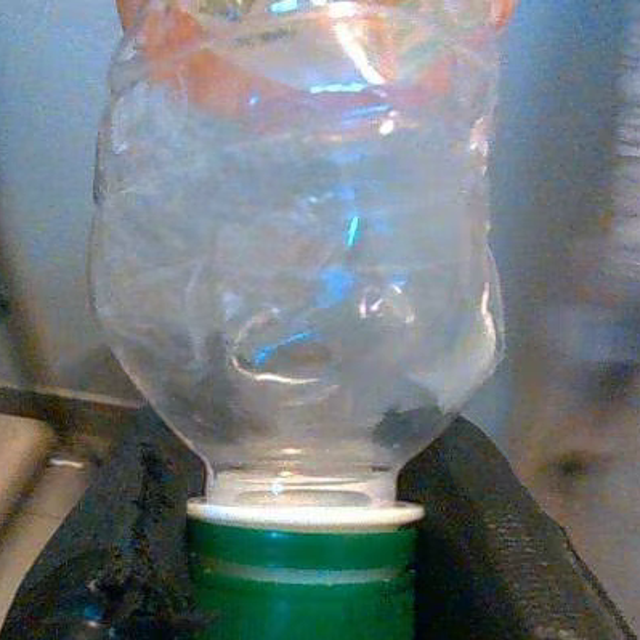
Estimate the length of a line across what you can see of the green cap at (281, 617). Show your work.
Physical size ≈ 2.2 cm
Edges: (204, 615), (413, 622)
Size in the image = √((413 - 204)² + (622 - 615)²) = 209 px
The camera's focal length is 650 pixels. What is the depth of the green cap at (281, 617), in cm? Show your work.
Distance = focal length · physical size / size in the image = 650 · 2.2 / 209 = 6.8 cm
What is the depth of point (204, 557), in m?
0.069
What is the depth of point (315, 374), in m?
0.072
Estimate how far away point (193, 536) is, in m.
0.071
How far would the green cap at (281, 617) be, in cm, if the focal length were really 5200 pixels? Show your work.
Distance = focal length · physical size / size in the image = 5200 · 2.2 / 209 = 54.7 cm
